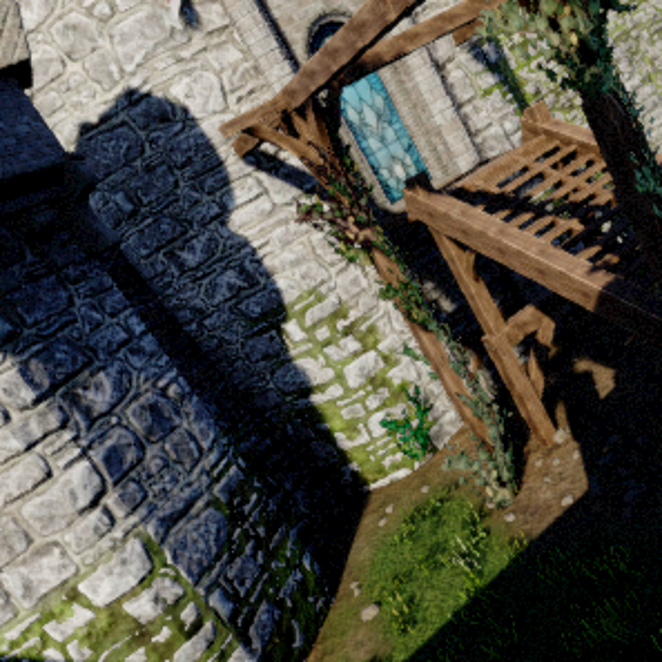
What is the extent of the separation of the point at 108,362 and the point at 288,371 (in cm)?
531

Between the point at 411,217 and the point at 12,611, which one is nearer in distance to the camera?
the point at 12,611

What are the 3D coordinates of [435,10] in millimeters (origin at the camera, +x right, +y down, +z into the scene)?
(2472, -7065, 16355)

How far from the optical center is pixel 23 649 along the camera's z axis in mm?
9788

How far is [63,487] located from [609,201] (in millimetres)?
9268

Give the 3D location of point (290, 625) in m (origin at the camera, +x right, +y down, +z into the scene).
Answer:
(-0.60, 4.96, 11.90)

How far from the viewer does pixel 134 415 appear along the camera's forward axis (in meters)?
11.3

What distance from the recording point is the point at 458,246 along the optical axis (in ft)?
41.8

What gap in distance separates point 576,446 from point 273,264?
281 inches

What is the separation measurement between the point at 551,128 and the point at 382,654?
976cm

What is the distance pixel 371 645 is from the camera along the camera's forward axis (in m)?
11.2

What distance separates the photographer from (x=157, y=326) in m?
16.3

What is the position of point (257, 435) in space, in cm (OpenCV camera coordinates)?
(-148, 237, 1616)

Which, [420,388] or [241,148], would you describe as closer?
[241,148]

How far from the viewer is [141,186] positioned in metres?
15.5

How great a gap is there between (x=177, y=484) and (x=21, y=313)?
3182mm

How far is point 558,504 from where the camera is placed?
37.9ft

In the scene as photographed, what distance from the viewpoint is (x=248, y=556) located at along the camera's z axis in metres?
11.8

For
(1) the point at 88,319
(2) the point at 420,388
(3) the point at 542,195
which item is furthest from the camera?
(3) the point at 542,195

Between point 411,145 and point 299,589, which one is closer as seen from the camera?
point 299,589

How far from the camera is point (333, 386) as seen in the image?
15835 millimetres

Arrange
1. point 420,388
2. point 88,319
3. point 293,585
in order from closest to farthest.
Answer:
point 88,319 < point 293,585 < point 420,388

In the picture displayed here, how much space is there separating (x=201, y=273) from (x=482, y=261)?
624 cm
